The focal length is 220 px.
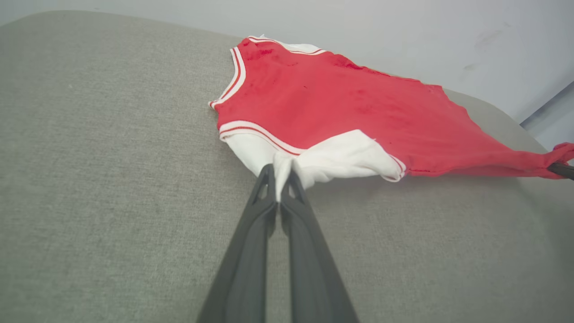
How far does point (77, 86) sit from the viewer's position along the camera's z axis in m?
0.225

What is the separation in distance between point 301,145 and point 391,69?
2.070 feet

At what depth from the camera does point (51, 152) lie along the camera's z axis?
0.565ft

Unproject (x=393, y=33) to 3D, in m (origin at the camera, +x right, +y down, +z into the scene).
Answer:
(0.309, -0.351, 0.622)

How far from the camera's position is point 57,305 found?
0.410ft

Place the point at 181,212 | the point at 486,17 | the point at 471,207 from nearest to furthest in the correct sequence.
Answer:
the point at 181,212 → the point at 471,207 → the point at 486,17

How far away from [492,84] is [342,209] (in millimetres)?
945

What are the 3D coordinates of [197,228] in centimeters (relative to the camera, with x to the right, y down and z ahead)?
(-6.9, 5.8, 16.9)

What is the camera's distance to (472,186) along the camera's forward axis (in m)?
0.284

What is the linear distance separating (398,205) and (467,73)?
0.783 m

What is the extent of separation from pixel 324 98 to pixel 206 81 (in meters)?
0.161

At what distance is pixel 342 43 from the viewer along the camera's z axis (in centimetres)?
63.6

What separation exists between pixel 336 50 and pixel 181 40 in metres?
0.453

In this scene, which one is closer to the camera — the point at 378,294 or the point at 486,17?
the point at 378,294

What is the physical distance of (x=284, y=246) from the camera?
176mm

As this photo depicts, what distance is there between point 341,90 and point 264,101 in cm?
13.5

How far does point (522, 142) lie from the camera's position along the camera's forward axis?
424 millimetres

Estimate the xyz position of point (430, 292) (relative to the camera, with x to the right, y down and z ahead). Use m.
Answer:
(0.129, 0.124, 0.191)

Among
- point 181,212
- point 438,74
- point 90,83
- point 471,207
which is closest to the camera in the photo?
point 181,212

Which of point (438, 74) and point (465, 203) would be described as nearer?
point (465, 203)

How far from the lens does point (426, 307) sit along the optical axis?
18.3 centimetres

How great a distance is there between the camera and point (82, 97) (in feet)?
0.707

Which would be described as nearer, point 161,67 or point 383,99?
point 161,67
